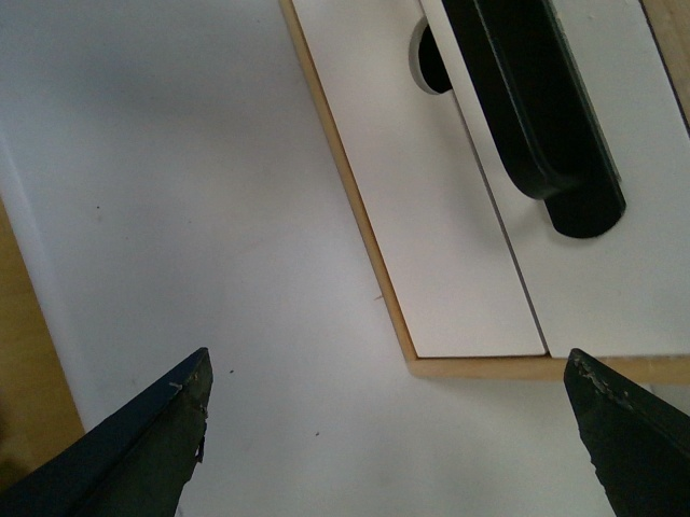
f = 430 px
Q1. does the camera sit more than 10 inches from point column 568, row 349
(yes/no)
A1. No.

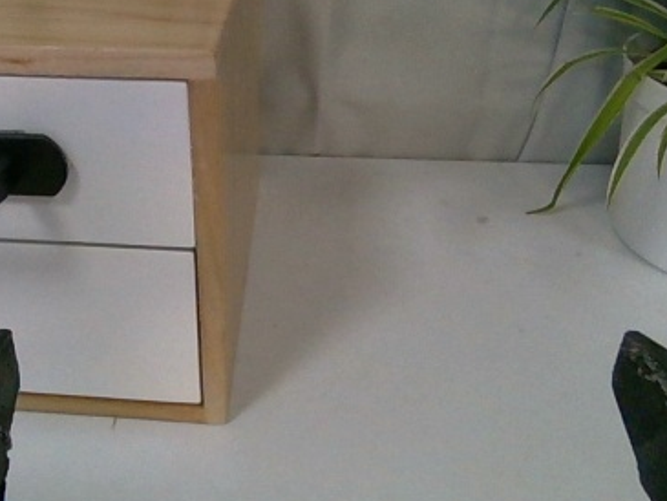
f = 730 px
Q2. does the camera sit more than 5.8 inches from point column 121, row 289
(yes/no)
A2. Yes.

